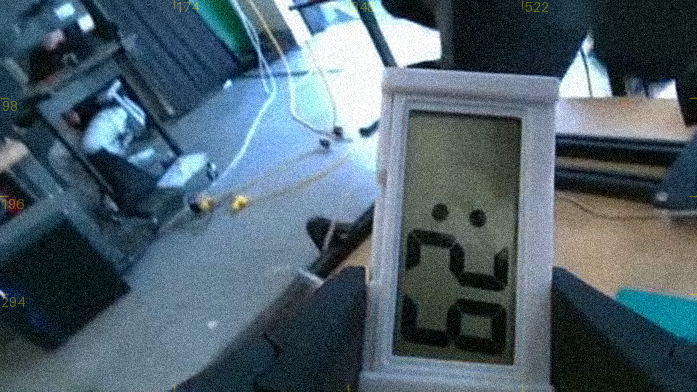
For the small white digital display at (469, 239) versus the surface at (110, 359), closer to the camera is the small white digital display at (469, 239).
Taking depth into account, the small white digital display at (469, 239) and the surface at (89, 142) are 381.2 centimeters apart.
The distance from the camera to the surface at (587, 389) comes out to 7.8 centimeters.
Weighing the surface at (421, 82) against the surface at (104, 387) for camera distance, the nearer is the surface at (421, 82).
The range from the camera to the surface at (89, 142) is 352.9 centimeters.
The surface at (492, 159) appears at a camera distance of 10.4 centimeters.
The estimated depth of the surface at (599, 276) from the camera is 44.5 centimeters.
